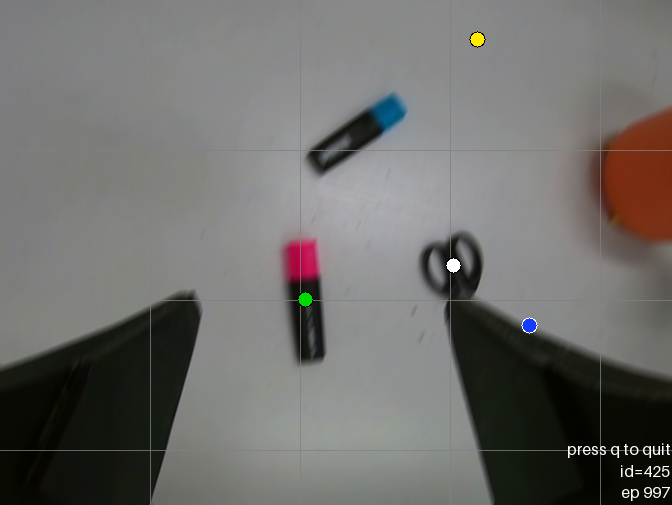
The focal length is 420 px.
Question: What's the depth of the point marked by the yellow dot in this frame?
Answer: 453 millimeters

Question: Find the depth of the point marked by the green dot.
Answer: 357 millimeters

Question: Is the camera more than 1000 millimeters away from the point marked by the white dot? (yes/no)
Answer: no

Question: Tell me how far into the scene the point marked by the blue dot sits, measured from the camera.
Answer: 442 millimeters

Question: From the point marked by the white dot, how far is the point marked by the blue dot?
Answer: 116 millimeters

